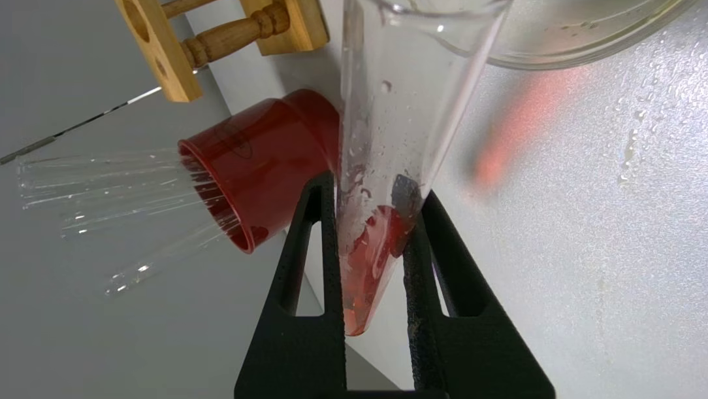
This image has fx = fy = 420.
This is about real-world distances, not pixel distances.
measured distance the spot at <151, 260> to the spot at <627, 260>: 40.8 centimetres
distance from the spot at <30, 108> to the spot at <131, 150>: 8.5 centimetres
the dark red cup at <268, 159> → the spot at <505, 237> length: 13.3 centimetres
